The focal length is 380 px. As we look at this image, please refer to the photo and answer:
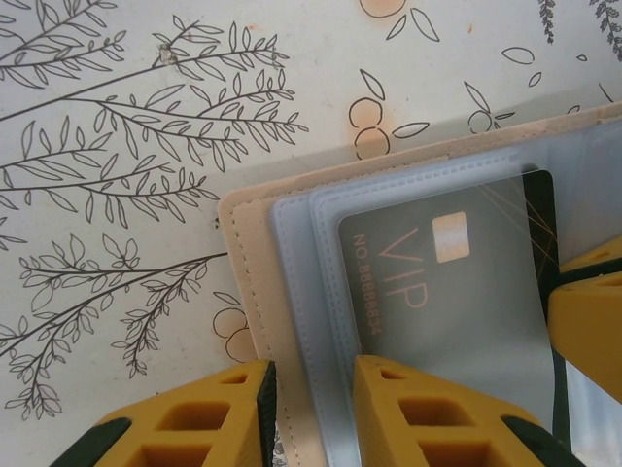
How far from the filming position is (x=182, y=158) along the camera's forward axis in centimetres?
9.1

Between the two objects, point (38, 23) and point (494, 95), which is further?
point (494, 95)

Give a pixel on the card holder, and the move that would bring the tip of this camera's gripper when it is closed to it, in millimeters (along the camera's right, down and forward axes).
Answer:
[252,271], offset (-15, -25, 1)

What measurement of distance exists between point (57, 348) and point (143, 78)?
0.07 metres

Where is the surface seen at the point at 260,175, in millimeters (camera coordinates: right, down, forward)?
(-11, -14, 95)

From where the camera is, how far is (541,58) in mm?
105

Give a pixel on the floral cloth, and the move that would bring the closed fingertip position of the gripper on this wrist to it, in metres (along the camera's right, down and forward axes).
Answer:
(117, 195), offset (-0.047, -0.044, -0.004)

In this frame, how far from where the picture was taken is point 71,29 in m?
0.08

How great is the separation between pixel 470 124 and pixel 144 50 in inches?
3.32

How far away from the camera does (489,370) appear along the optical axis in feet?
0.35

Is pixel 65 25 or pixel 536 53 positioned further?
pixel 536 53

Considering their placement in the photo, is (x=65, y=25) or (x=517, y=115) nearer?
(x=65, y=25)

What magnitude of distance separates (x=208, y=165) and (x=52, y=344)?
5.7cm

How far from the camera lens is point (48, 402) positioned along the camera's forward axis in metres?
0.09

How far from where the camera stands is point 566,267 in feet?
0.35

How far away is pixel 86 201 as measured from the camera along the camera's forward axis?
8.9cm

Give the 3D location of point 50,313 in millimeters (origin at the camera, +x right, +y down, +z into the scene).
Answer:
(-61, 19, 90)

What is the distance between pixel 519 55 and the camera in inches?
4.08

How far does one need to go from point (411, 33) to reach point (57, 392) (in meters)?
0.13
